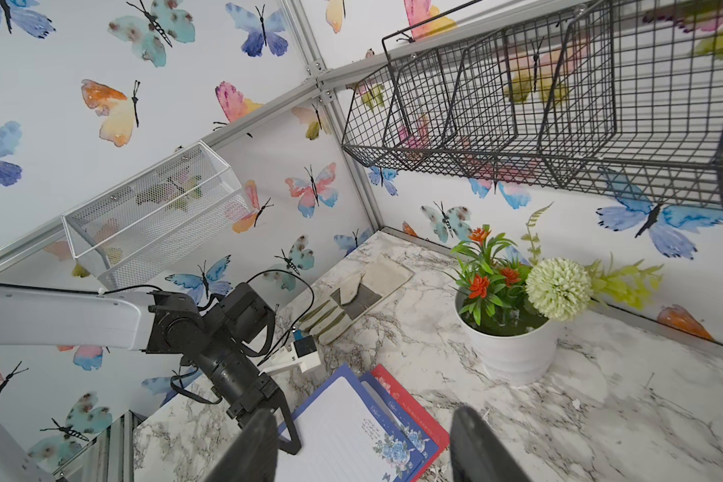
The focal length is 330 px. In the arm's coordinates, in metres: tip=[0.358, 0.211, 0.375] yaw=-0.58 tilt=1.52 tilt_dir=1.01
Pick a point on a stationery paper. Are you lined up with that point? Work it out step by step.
Stationery paper: at (341, 480)
Spot straight below the gripper: below the picture
Error right in the picture ≈ -0.154 m
Error up in the picture ≈ 0.179 m
Picture right, in the arm's axes = (cos(yaw), sin(yaw)) = (cos(-0.58), sin(-0.58)) = (0.836, -0.548)
Picture up, in the arm's axes = (-sin(yaw), cos(yaw)) = (0.548, 0.836)
Move = error right · picture right + error up · picture up = -0.154 · (0.836, -0.548) + 0.179 · (0.548, 0.836) = (-0.031, 0.234) m
New position = tip + move = (0.358, 0.211) + (-0.031, 0.234) = (0.327, 0.445) m
Distance to move = √((-0.031)² + 0.234²) = 0.236 m
Lined up (within 0.02 m)? 0.236 ≥ 0.02, so no
